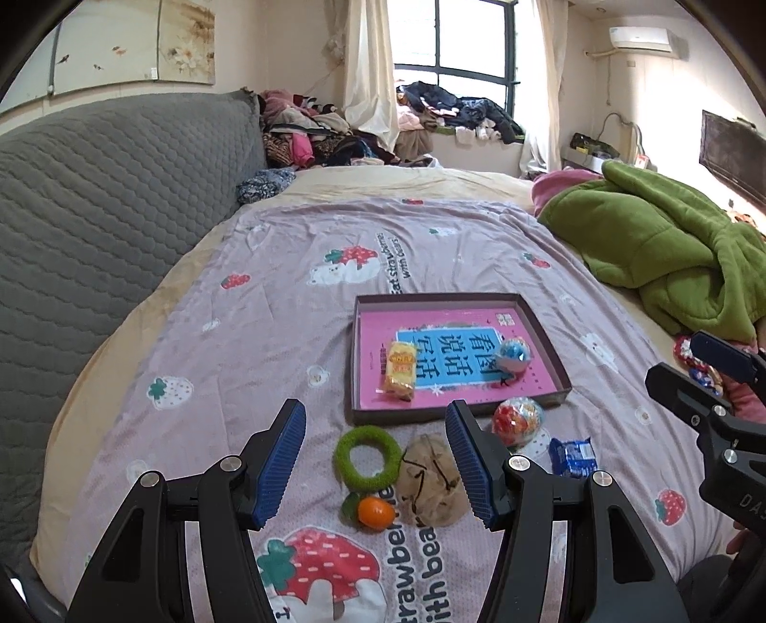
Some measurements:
Operator: To slide the foil egg seen at (513,356) toward the small orange fruit seen at (377,513), which way should I push it, right or left, from the camera's view?
Robot: Left.
Operator: If the gripper ignored the item closer to the image's top edge, which of the yellow snack packet seen at (401,372) or the small orange fruit seen at (377,513) would it pick?
Robot: The small orange fruit.
Operator: If a level laser beam moves upward across the image from its bottom, which of the small orange fruit seen at (377,513) or the foil egg seen at (513,356) does it cross first?
Robot: The small orange fruit.
Operator: Assuming they are the same real size, which would fill more of this camera's frame, the yellow snack packet seen at (401,372) or the small orange fruit seen at (377,513)?
Robot: The small orange fruit.
Operator: If the image were flipped top to bottom before planning, on which side, right or left, would the shallow dark cardboard tray seen at (541,330) appear?
Robot: Right.
